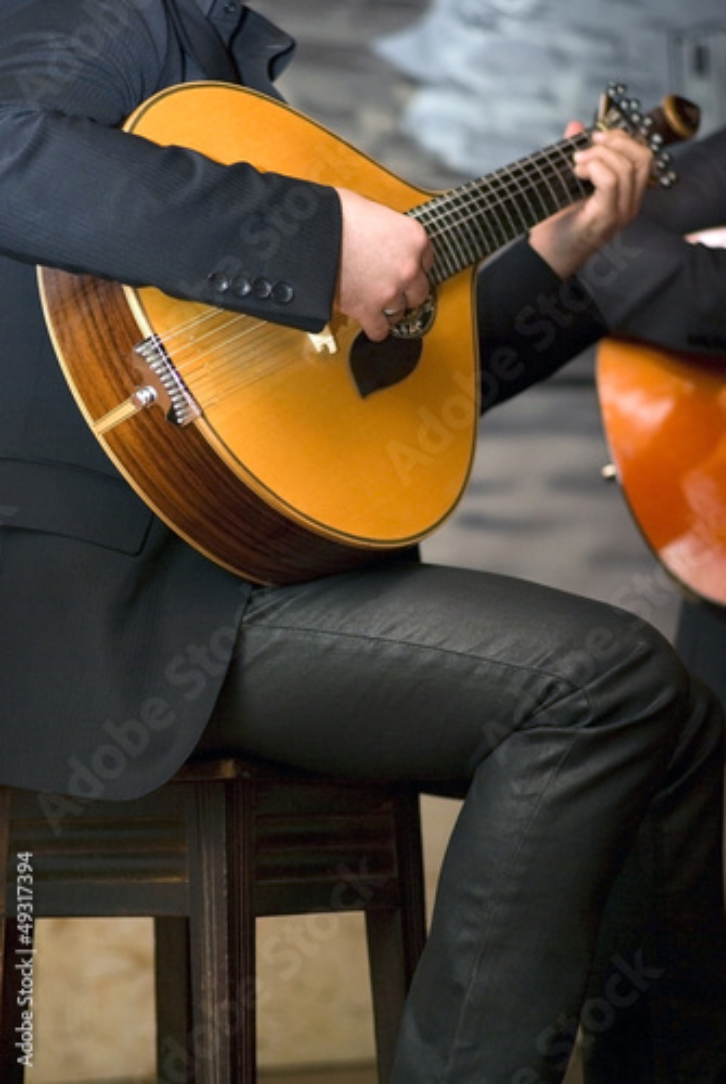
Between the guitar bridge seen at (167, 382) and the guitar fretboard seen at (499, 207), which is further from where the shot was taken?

the guitar fretboard

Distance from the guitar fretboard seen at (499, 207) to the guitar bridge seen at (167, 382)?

1.5 ft

